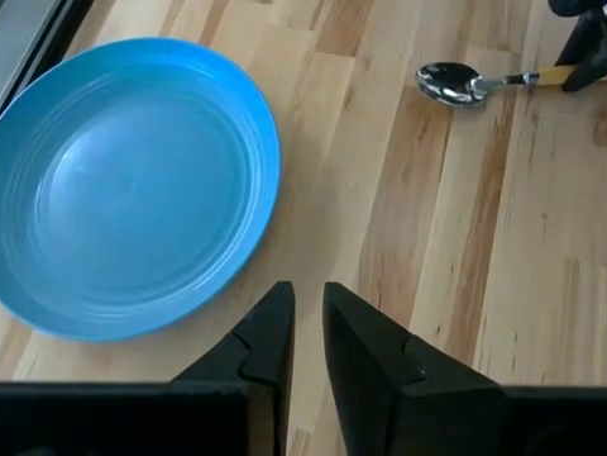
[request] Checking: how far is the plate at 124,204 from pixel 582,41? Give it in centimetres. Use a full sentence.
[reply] From the plate at 124,204 to pixel 582,41 it is 36.5 cm.
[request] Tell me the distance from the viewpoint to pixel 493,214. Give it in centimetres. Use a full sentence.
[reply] From the viewpoint of this photo, pixel 493,214 is 30.4 cm away.
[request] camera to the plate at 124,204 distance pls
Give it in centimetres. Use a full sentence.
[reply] The plate at 124,204 is at a depth of 32.2 cm.
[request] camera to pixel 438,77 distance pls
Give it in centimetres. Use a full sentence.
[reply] The range from the camera to pixel 438,77 is 33.1 cm.
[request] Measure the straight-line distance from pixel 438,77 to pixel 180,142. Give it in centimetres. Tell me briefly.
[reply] Straight-line distance, pixel 438,77 to pixel 180,142: 21.4 cm.
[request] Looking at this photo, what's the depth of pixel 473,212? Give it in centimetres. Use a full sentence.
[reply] Pixel 473,212 sits 30.6 cm from the camera.
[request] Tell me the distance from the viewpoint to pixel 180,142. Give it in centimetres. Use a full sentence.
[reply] From the lens, pixel 180,142 is about 33.5 cm away.
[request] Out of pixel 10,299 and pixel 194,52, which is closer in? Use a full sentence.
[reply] Looking at pixel 10,299 and pixel 194,52, the camera sits closer to pixel 10,299.
